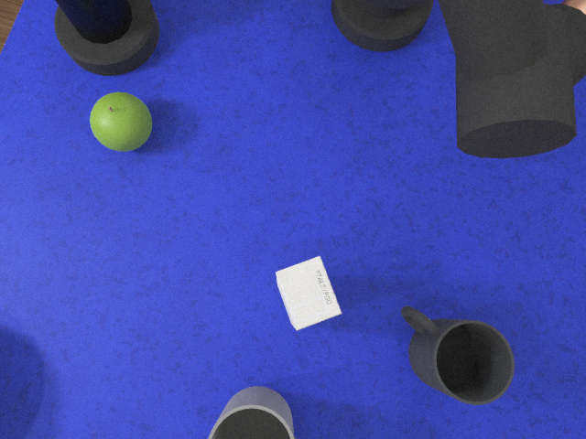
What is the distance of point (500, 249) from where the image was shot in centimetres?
56.5

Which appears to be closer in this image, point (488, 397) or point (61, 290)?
point (488, 397)

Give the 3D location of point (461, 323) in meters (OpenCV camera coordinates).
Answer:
(0.165, 0.102, 0.459)

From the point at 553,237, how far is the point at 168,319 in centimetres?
47.0

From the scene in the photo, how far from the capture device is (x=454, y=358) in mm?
536

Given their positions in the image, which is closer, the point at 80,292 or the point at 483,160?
the point at 80,292

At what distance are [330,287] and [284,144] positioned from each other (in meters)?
0.265

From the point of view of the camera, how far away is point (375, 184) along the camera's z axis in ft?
1.893

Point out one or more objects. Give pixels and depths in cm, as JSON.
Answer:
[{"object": "box", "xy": [307, 293], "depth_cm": 36.5}, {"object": "mug", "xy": [460, 357], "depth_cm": 53.6}]

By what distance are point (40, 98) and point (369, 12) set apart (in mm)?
423

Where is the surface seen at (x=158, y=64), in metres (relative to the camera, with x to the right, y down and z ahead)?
(-0.171, -0.198, 0.600)

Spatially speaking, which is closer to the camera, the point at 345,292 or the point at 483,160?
the point at 345,292

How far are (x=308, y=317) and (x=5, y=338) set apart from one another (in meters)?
0.382

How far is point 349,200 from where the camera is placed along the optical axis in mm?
572

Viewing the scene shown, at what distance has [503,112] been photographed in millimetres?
384

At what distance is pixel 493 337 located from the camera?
0.473 metres

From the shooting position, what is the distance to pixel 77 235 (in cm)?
55.6

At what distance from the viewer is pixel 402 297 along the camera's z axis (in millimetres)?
551
